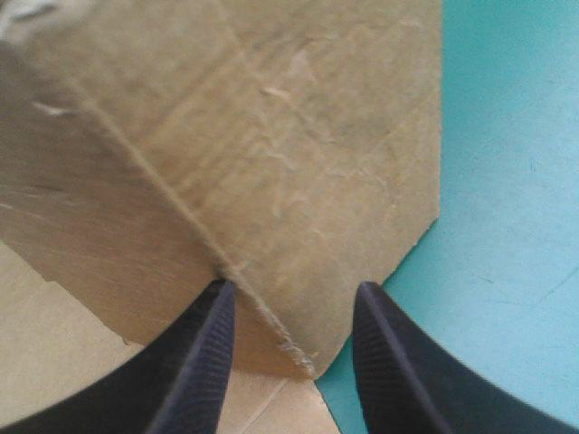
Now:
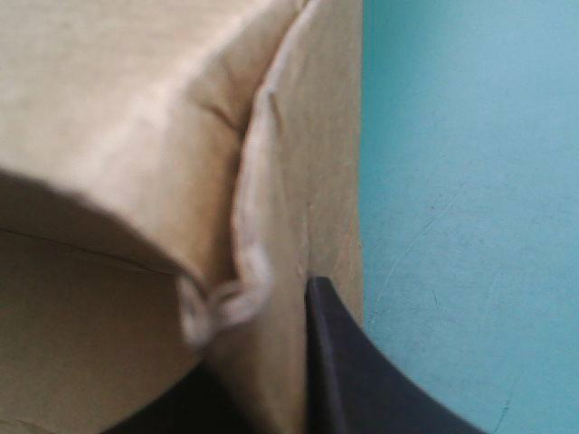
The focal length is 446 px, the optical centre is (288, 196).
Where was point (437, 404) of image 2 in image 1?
on the gripper
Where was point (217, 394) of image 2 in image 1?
on the gripper
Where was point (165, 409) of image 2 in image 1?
on the gripper
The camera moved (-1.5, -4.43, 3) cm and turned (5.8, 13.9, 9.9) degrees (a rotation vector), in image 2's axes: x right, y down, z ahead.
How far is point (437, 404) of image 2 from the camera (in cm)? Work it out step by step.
In image 1: it moves with the camera, so can't triangulate
Depth by eye ≈ 6.8 cm
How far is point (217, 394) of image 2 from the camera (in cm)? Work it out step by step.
In image 1: it moves with the camera, so can't triangulate
Depth by eye ≈ 6.9 cm
